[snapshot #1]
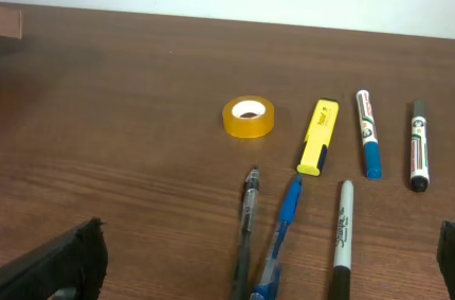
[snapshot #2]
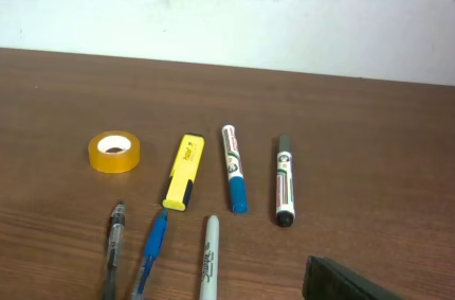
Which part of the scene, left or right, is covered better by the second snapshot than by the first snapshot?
right

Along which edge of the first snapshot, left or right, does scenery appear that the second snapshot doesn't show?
left

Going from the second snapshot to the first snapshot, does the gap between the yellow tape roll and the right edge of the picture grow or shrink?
shrink

